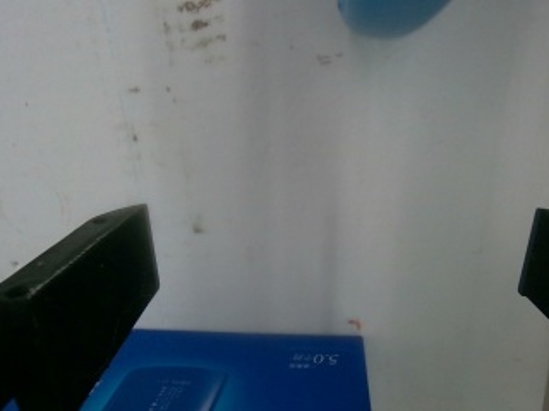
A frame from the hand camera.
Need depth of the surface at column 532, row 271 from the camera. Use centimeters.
8.8
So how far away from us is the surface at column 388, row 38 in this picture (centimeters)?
21.9
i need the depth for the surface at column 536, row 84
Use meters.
0.214
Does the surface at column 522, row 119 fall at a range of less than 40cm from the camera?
yep
